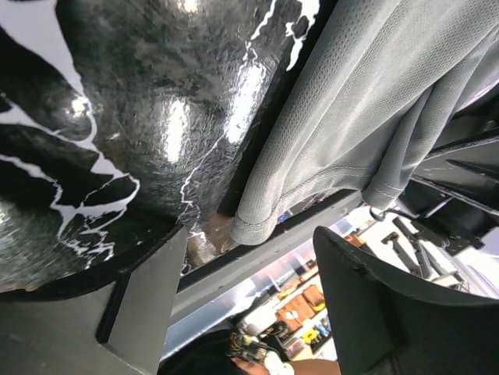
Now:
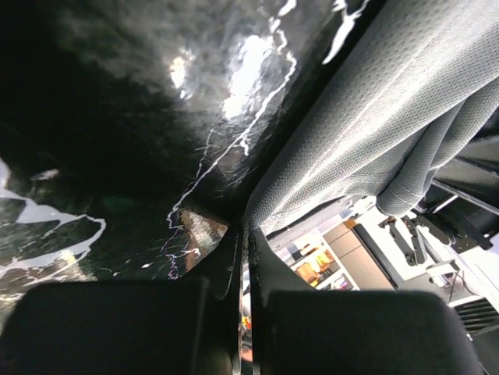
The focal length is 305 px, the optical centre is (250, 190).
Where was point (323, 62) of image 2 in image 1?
[287, 69]
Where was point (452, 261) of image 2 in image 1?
[455, 272]
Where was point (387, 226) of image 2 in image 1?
[390, 242]
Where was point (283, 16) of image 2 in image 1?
[253, 40]
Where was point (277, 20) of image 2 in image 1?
[250, 42]
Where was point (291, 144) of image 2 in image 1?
[272, 133]
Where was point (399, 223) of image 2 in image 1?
[402, 238]
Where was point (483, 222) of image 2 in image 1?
[474, 222]
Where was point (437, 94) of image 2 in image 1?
[388, 96]
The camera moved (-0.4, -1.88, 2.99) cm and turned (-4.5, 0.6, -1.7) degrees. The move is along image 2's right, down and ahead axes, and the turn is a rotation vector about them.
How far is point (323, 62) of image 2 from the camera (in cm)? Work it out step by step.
Same point in image 1: (287, 69)
Lens distortion: small
With the camera's turn undone = (287, 69) rotated by (4.5, -0.6, 1.7) degrees = (289, 42)
Disparity in x = 289 - 323 = -34 px
Pixels from centre = 289 - 250 = 39 px
Depth = (focal length * move right - pixels from centre * move ahead) / disparity = (305 * (-0.4) - 39 * 2.99) / (-34) = (-122 - 116.61) / (-34) = -238.61 / (-34) = 7.0 cm
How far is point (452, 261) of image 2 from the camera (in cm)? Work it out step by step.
Same point in image 1: (455, 272)
Lens distortion: small
With the camera's turn undone = (455, 272) rotated by (4.5, -0.6, 1.7) degrees = (445, 252)
Disparity in y = 252 - 261 = -9 px, too small to triangulate
Estimated depth ~ 97.0 cm
